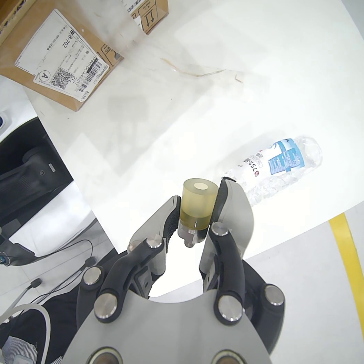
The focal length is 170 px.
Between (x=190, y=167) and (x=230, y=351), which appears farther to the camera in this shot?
(x=190, y=167)

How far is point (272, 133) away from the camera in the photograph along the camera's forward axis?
11.87 inches

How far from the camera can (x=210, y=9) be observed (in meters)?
0.277

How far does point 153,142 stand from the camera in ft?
1.011

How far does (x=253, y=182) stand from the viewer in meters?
0.263

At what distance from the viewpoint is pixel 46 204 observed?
0.576 metres

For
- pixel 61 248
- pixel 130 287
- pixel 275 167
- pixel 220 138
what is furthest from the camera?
pixel 61 248

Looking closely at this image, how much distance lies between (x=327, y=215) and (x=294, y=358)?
136.7cm

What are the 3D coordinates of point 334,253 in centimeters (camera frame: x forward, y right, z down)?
(92.3, 84.9, 40.1)

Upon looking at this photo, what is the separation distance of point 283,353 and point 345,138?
142.0 cm

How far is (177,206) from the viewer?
113mm

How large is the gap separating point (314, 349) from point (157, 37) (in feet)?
5.789

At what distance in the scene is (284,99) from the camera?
11.56 inches

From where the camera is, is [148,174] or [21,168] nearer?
[148,174]

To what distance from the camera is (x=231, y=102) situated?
0.297m

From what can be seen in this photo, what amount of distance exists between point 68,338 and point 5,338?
298 millimetres

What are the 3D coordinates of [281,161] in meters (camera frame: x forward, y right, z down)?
(0.251, 0.147, -0.028)
